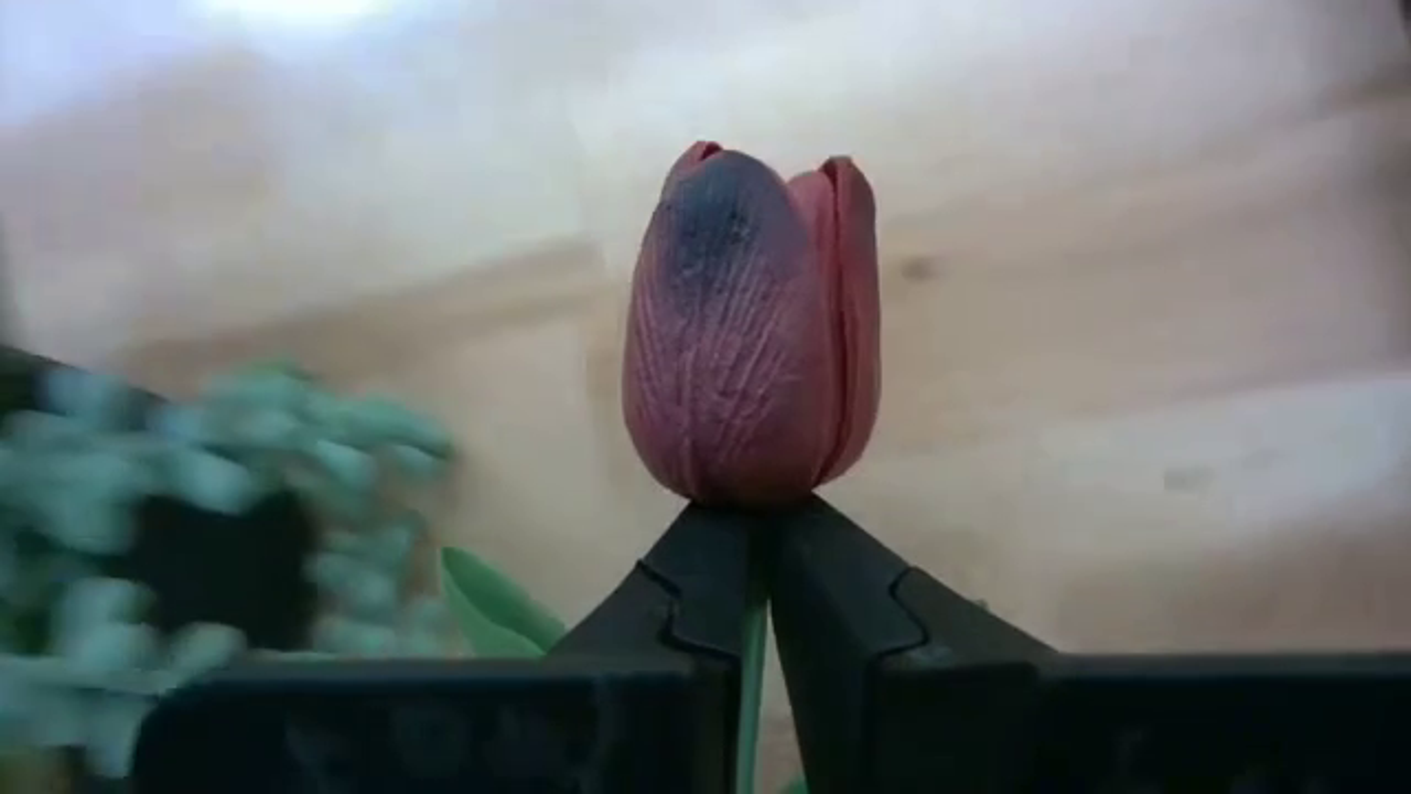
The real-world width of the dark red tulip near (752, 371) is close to 3.4 centimeters.
